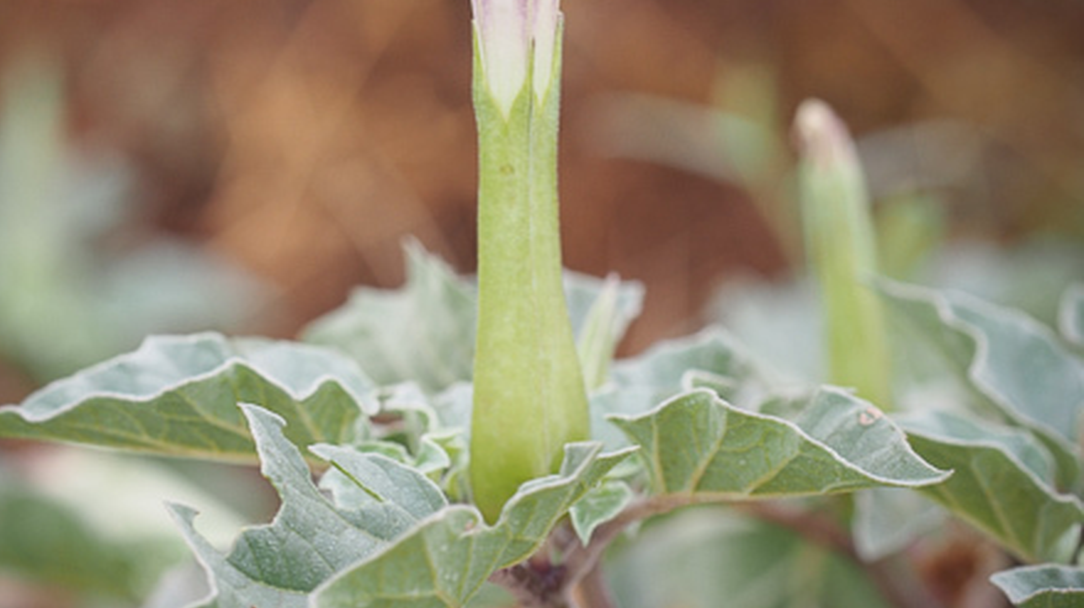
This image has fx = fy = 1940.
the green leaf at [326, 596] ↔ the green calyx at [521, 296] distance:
36 mm
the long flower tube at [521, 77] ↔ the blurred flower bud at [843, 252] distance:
64 mm
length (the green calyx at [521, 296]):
42 mm
